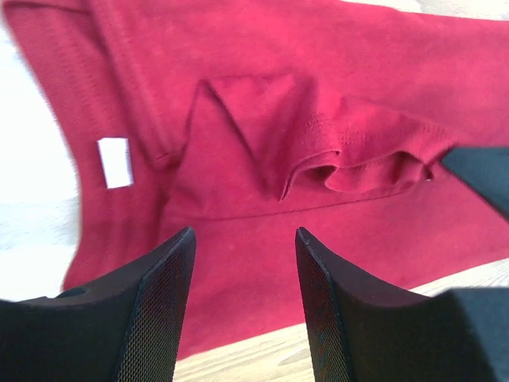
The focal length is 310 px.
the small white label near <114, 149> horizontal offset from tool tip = left by 69 millimetres
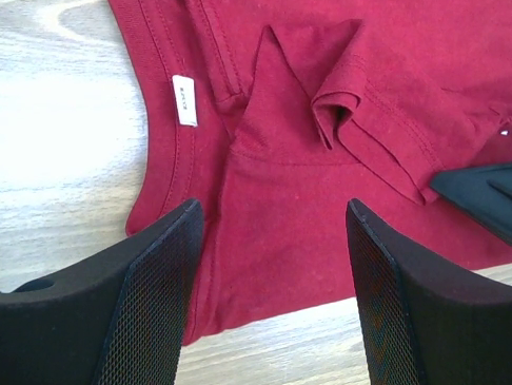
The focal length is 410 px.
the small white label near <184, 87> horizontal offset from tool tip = left by 51 millimetres
